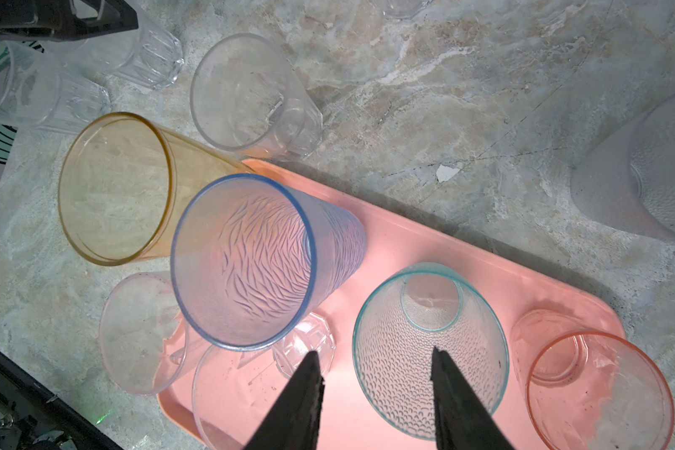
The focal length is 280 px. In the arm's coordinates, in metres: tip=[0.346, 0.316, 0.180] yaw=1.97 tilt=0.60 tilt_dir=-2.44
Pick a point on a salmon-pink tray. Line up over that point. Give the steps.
Salmon-pink tray: pixel (356, 435)
Where the gripper would land: (393, 319)
Gap right in the picture ≈ -0.049 m
Gap up in the picture ≈ -0.130 m
Picture right, in the arm's axes = (cos(yaw), sin(yaw)) = (cos(1.97), sin(1.97)) = (-0.389, 0.921)
Picture up, in the arm's axes = (-sin(yaw), cos(yaw)) = (-0.921, -0.389)
Move = gap right × picture right + gap up × picture up = -0.049 × (-0.389, 0.921) + (-0.130) × (-0.921, -0.389) = (0.139, 0.005) m
Target = tip + move = (0.346, 0.316) + (0.139, 0.005) = (0.485, 0.321) m
Length of the move = √(0.139² + 0.005²) = 0.139 m
Lined up already (within 0.02 m)? 0.139 ≥ 0.02, so no
